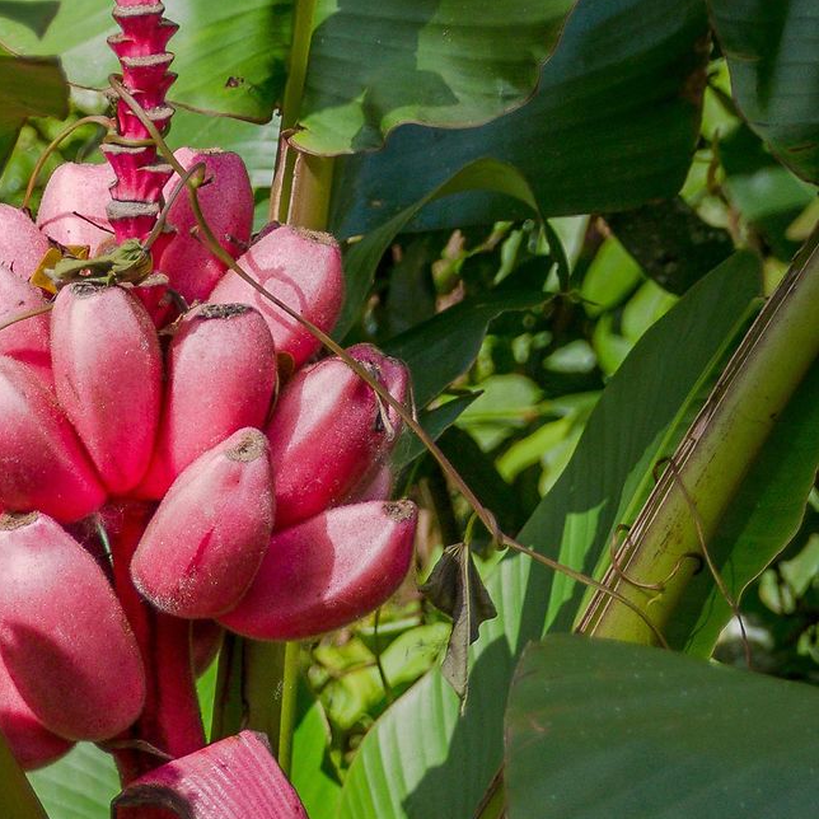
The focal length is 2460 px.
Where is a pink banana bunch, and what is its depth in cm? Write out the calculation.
Location: (134, 462)
Edges: (1, 725), (242, 164)
Size in the image = sqrt((242 - 1)^2 + (725 - 164)^2) = 611 px
Real size ≈ 21.4 cm
Depth = focal length * real size / size in the image = 2460 * 21.4 / 611 = 86.2 cm
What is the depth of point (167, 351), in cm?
88.2
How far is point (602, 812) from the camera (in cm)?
72.2
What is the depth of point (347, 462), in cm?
87.8
